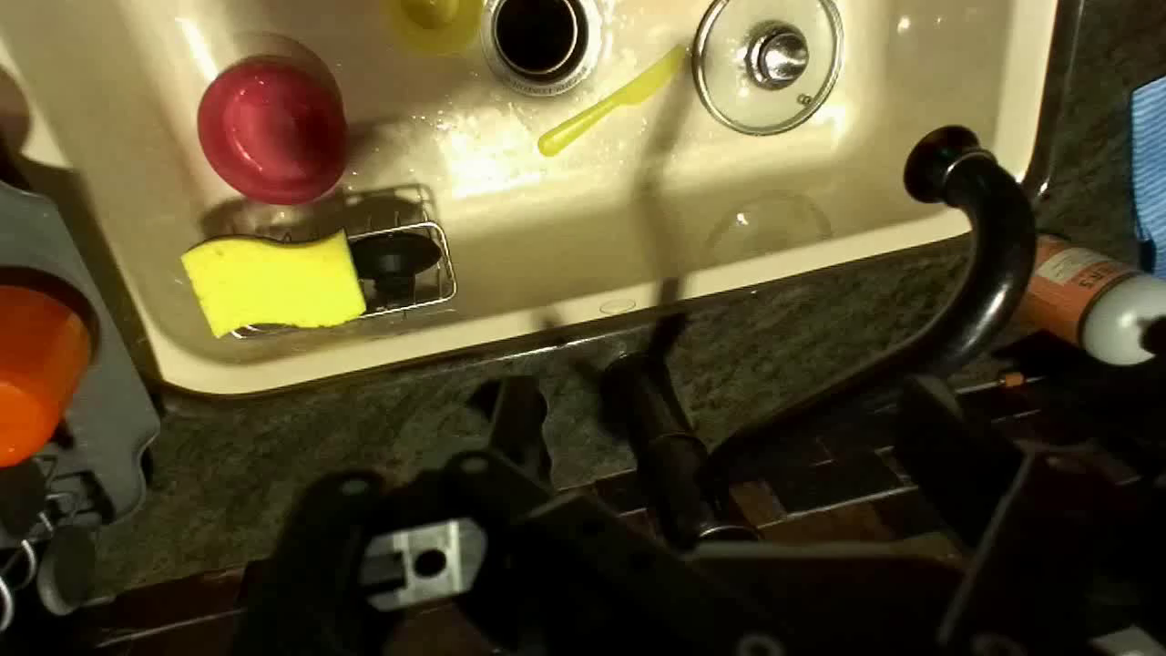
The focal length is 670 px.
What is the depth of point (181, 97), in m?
0.581
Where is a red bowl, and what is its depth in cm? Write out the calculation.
Location: (271, 128)
Edges: (218, 175), (336, 85)
Size in the image = √((336 − 218)² + (175 − 85)²) = 148 px
Real size ≈ 13.0 cm
Distance = focal length × real size ÷ size in the image = 670 × 13.0 ÷ 148 = 58.9 cm
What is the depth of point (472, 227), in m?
0.671
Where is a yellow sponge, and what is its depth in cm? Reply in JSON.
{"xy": [278, 282], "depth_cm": 51.3}
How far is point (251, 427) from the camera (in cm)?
50.1
